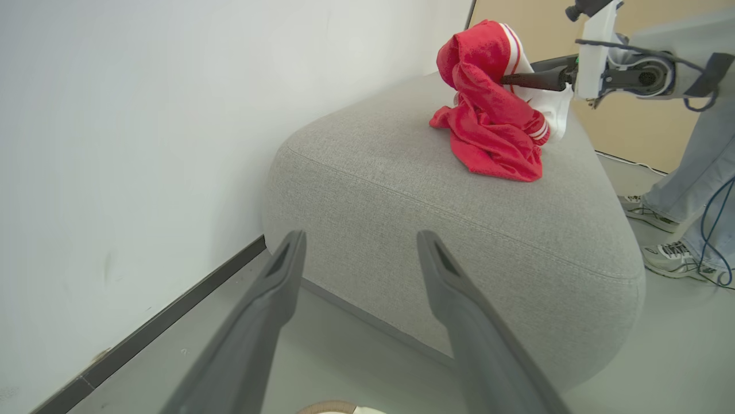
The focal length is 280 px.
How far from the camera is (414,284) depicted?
0.364 metres

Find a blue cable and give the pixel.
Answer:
[714, 217]

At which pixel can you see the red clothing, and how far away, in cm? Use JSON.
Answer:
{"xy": [488, 131], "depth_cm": 36.2}

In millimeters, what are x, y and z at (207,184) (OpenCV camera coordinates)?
(-261, -24, 455)

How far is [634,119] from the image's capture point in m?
1.382

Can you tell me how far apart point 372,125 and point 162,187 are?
1.052 ft

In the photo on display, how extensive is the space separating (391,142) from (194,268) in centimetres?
41.9

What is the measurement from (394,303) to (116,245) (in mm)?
384

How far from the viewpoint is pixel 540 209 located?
32.7 cm

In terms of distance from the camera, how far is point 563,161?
16.85 inches

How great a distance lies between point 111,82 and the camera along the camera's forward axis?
285 millimetres

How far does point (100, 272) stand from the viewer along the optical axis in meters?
0.353

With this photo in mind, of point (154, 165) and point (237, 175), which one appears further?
point (237, 175)

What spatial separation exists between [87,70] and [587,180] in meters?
0.622

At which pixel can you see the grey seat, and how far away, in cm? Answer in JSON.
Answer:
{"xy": [436, 189], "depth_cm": 34.7}

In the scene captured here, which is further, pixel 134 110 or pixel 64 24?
pixel 134 110

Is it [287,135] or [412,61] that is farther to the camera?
[412,61]

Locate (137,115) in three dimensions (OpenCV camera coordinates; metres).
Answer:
(-0.273, -0.100, 0.322)

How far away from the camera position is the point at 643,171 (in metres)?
1.407

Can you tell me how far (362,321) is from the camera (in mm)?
553
